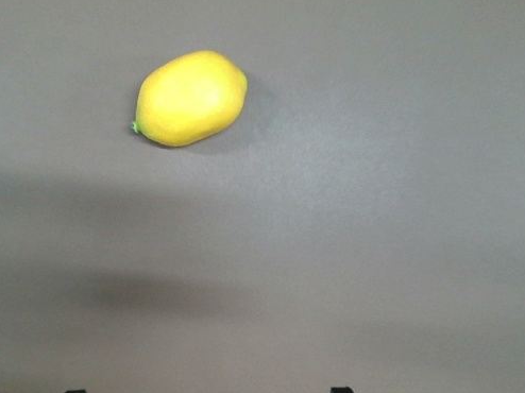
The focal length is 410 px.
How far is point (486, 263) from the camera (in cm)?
36.6
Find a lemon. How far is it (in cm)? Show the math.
Location: (190, 98)
Edge pixels: (169, 62), (206, 136)
Size in the image = √((206 − 169)² + (136 − 62)²) = 83 px
Real size ≈ 5.4 cm
Distance = focal length × real size ÷ size in the image = 410 × 5.4 ÷ 83 = 26.7 cm
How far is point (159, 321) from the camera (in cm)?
35.7
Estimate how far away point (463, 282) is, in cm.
36.8
